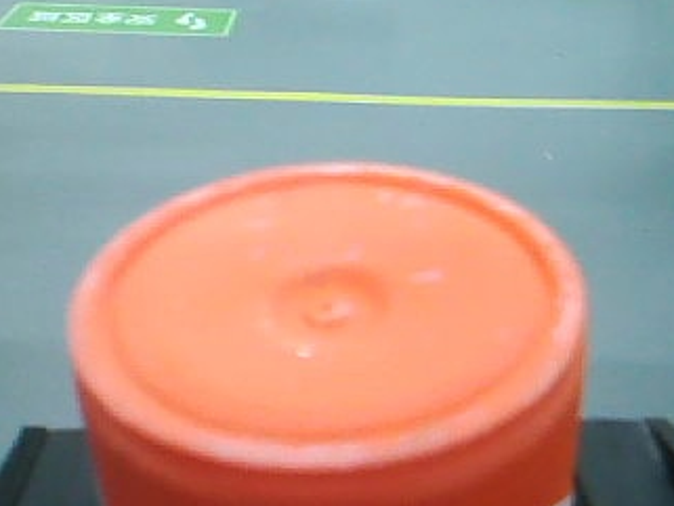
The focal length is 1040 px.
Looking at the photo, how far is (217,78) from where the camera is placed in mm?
3003

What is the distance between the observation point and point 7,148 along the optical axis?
257.7 cm

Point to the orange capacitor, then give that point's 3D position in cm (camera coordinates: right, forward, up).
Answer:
(326, 370), at (-0.1, 7.9, -0.9)

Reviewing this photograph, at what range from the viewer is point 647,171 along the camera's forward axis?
2.526 metres

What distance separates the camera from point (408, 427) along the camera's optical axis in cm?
7.3

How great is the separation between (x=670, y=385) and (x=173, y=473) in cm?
184.8

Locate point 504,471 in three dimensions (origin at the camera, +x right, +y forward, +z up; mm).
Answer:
(12, 76, -16)

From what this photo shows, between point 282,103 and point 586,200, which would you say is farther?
point 282,103

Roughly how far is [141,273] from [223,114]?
273.4 centimetres

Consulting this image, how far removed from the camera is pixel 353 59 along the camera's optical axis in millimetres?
3150

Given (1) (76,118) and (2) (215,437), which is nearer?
(2) (215,437)

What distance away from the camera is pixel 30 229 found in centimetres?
223.6

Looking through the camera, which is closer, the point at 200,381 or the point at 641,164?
the point at 200,381

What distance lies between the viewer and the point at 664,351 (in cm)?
189.7

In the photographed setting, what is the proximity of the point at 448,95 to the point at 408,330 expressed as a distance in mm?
2889

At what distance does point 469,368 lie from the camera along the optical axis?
0.257ft

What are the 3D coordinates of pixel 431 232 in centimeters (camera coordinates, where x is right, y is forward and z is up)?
(0.8, 9.2, 0.2)

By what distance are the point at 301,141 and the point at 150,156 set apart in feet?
1.252
